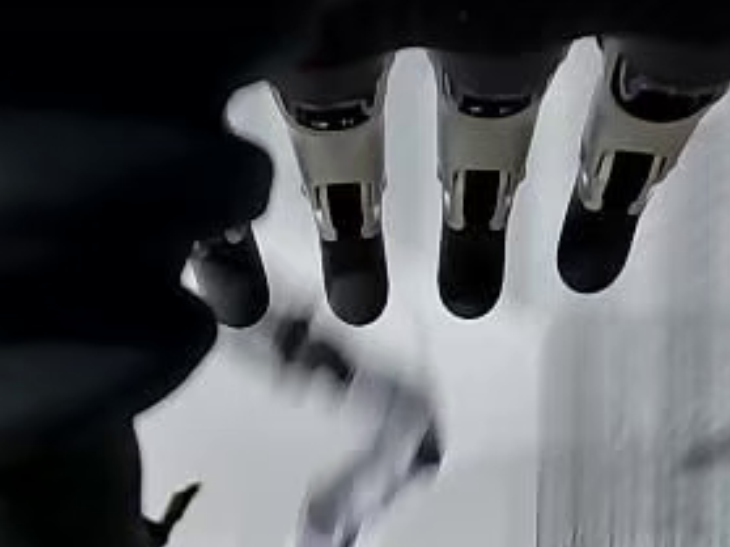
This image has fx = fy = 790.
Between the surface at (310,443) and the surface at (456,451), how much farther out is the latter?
~11.9 centimeters
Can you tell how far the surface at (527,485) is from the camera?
~58.8 centimeters
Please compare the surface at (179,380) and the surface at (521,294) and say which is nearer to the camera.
The surface at (179,380)
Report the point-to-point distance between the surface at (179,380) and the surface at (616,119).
~8.4 centimeters
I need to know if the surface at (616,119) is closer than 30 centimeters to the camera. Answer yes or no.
Yes
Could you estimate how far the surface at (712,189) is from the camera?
~57.8 centimeters
